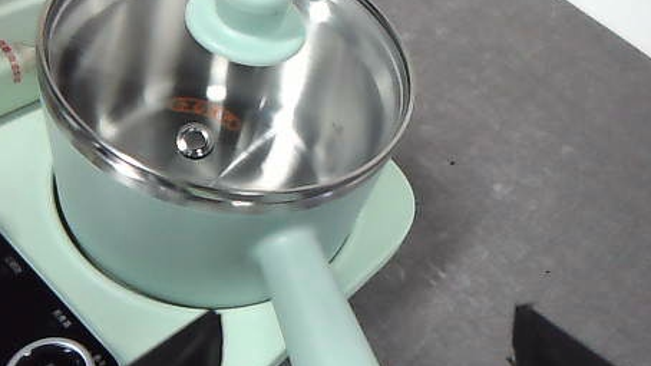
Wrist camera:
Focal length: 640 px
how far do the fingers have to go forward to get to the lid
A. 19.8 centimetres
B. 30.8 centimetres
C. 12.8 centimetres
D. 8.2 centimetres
A.
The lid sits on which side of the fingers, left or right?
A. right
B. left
B.
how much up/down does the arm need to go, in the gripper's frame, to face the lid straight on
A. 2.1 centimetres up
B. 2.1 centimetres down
A.
